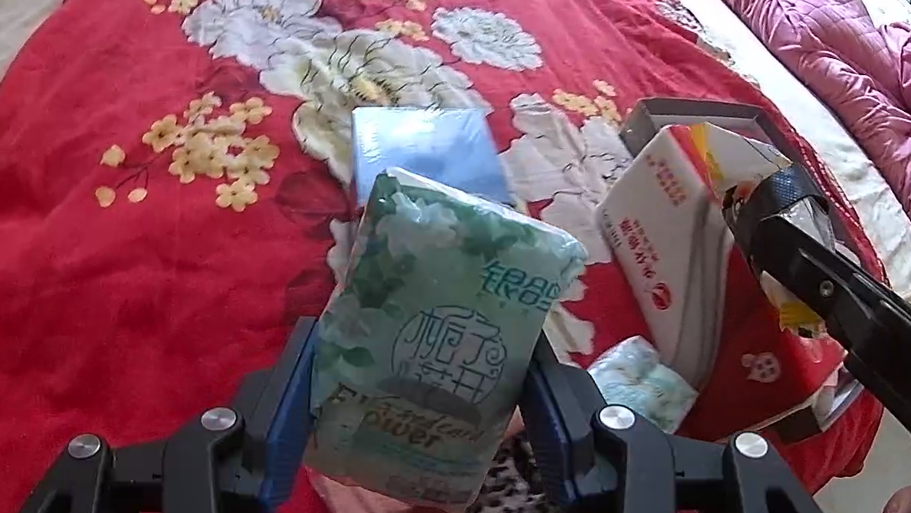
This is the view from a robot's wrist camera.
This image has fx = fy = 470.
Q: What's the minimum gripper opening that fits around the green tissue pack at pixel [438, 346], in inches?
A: about 1.8 in
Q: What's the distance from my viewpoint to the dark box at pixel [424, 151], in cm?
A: about 23.7 cm
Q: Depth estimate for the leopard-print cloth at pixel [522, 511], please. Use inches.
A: about 6.3 in
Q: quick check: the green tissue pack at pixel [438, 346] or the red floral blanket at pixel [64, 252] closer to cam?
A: the green tissue pack
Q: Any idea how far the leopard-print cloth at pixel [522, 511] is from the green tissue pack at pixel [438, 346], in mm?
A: about 121 mm
